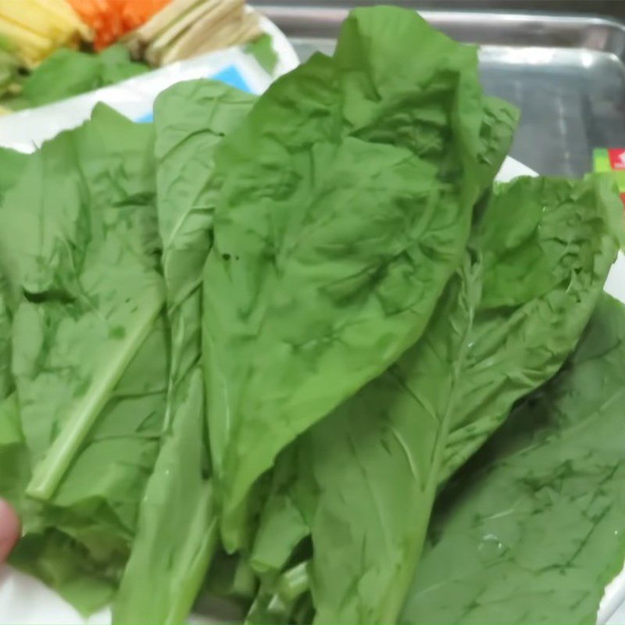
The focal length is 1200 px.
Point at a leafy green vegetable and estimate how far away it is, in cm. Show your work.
Pixel: (336, 233)
Edges: (226, 546), (422, 23)
Span in pixels = √((422 - 226)² + (546 - 23)²) = 559 px
True span ≈ 18.5 cm
Depth = focal length × true span / span in pixels = 1200 × 18.5 / 559 = 39.7 cm
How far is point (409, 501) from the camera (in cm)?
38.4
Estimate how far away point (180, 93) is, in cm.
45.0
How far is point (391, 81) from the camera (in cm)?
40.7
